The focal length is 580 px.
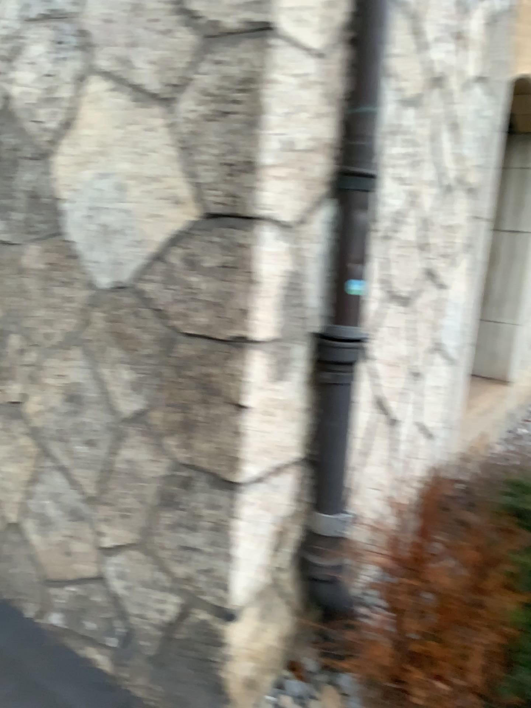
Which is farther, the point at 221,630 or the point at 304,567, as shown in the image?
the point at 304,567

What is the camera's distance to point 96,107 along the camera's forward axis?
1.75m

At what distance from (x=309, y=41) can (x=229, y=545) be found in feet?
4.30

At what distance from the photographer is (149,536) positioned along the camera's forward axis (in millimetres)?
1822

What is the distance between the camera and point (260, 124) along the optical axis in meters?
1.41

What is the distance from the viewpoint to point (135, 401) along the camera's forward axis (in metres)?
1.79

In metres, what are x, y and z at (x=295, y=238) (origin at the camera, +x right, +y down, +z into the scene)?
(0.08, -0.27, 1.48)

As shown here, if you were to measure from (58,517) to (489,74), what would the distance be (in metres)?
2.50

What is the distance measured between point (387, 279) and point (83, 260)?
99 cm

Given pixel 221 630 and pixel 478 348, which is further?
pixel 478 348

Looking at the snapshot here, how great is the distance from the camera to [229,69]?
4.74 ft

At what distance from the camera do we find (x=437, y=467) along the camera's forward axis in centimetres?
278

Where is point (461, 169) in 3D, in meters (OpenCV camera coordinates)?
(0.83, -0.74, 2.44)

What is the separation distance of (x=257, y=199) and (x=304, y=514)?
3.16 feet

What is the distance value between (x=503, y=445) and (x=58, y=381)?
2.28m

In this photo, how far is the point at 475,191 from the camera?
263 centimetres

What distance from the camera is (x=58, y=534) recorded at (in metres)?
2.11

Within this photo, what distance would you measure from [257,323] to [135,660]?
125 cm

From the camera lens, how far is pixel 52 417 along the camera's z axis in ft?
6.75

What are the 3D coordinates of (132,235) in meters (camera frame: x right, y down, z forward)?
(-0.39, -0.33, 1.71)

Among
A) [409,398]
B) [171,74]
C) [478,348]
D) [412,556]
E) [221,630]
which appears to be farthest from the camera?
[478,348]

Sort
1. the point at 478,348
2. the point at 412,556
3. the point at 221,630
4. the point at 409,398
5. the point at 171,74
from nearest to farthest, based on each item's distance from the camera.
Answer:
1. the point at 171,74
2. the point at 221,630
3. the point at 412,556
4. the point at 409,398
5. the point at 478,348

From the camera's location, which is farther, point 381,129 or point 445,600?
point 445,600
